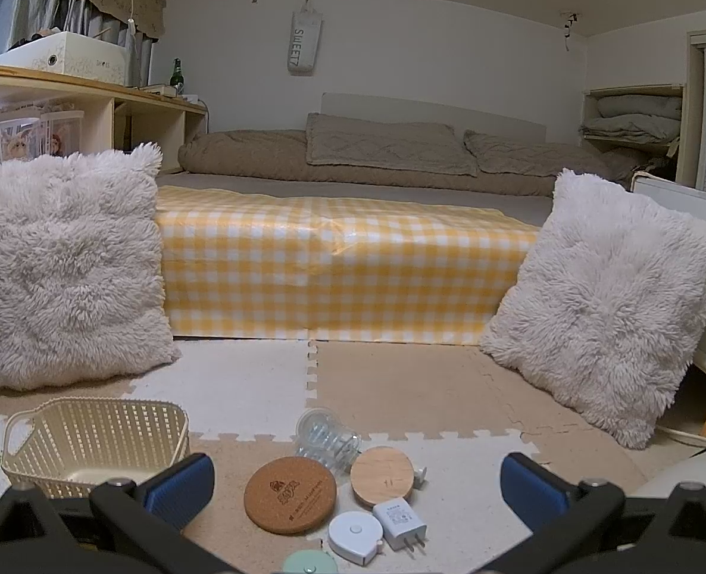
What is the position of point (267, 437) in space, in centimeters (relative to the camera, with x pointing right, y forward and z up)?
(-11.0, 53.6, -19.0)

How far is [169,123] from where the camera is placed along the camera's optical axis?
1.691m

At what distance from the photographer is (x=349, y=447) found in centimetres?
47.6

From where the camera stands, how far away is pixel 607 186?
0.656m

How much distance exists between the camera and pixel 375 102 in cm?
207.7

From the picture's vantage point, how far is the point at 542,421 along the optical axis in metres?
0.589

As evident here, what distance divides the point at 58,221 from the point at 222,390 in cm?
37.5

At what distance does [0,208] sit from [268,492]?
1.924 ft

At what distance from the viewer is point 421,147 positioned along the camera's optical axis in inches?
75.88

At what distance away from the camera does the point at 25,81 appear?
24.78 inches

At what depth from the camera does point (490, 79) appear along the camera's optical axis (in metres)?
2.065

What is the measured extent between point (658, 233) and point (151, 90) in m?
1.558

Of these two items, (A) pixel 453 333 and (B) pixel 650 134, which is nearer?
(A) pixel 453 333

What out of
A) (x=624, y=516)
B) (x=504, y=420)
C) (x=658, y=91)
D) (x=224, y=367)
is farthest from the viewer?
(x=658, y=91)

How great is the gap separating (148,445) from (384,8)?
2186 millimetres

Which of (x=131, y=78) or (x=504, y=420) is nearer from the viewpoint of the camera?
(x=504, y=420)

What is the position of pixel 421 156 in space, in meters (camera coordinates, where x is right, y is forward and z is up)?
(0.298, 1.891, 0.583)

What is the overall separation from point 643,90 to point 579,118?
21.54 inches

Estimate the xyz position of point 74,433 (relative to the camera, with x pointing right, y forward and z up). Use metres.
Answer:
(-0.327, 0.423, -0.160)

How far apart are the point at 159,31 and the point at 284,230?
1.840 metres

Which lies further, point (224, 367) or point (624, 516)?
point (224, 367)

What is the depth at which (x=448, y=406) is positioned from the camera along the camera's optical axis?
24.52 inches

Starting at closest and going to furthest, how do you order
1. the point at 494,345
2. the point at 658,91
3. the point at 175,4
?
the point at 494,345, the point at 658,91, the point at 175,4
